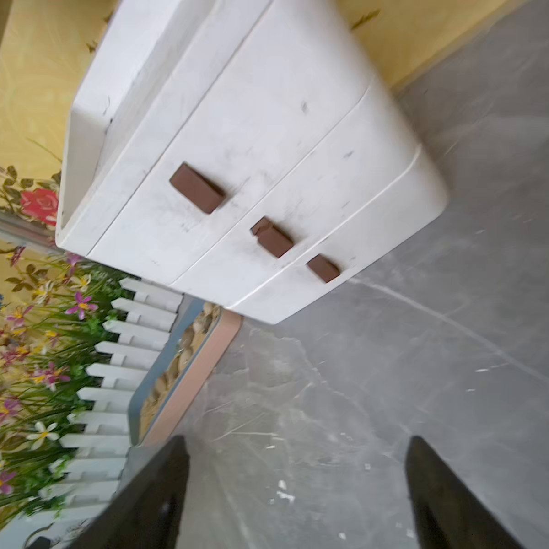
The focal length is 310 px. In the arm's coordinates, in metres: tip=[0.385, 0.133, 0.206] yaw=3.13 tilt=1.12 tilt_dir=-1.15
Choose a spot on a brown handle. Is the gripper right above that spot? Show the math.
Brown handle: at (197, 189)
Going straight down, the gripper lands at: (467, 454)
Error right in the picture ≈ -0.085 m
Error up in the picture ≈ 0.150 m
Picture right, in the arm's axes = (cos(yaw), sin(yaw)) = (cos(3.13), sin(3.13)) = (-1.000, 0.012)
Picture up, in the arm's axes = (-sin(yaw), cos(yaw)) = (-0.012, -1.000)
Move = error right × picture right + error up × picture up = -0.085 × (-1.000, 0.012) + 0.150 × (-0.012, -1.000) = (0.083, -0.151) m
Goal = tip + move = (0.385, 0.133) + (0.083, -0.151) = (0.468, -0.018) m
Length of the move = √(0.083² + (-0.151)²) = 0.172 m
Lined up (within 0.02 m)? 0.172 ≥ 0.02, so no
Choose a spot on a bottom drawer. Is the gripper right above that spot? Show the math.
Bottom drawer: at (408, 204)
Going straight down, the gripper lands at: (467, 454)
Error right in the picture ≈ 0.006 m (measured parallel to the ground, though from here the point appears left of the landing spot)
Error up in the picture ≈ 0.192 m
Picture right, in the arm's axes = (cos(yaw), sin(yaw)) = (cos(3.13), sin(3.13)) = (-1.000, 0.012)
Picture up, in the arm's axes = (-sin(yaw), cos(yaw)) = (-0.012, -1.000)
Move = error right × picture right + error up × picture up = 0.006 × (-1.000, 0.012) + 0.192 × (-0.012, -1.000) = (-0.008, -0.192) m
Goal = tip + move = (0.385, 0.133) + (-0.008, -0.192) = (0.377, -0.059) m
Length of the move = √((-0.008)² + (-0.192)²) = 0.192 m
Lined up (within 0.02 m)? 0.192 ≥ 0.02, so no
